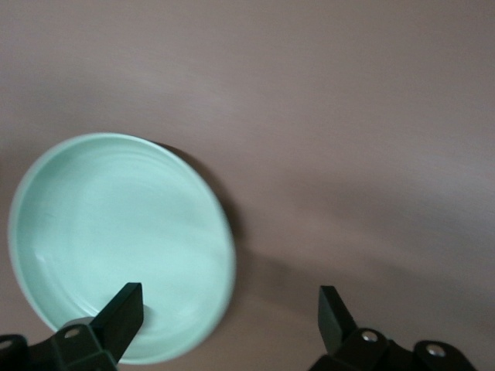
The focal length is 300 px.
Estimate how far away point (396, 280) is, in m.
0.239
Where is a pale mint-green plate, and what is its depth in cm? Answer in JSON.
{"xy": [110, 212], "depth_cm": 26.3}
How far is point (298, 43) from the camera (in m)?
0.226
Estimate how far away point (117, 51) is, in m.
0.248
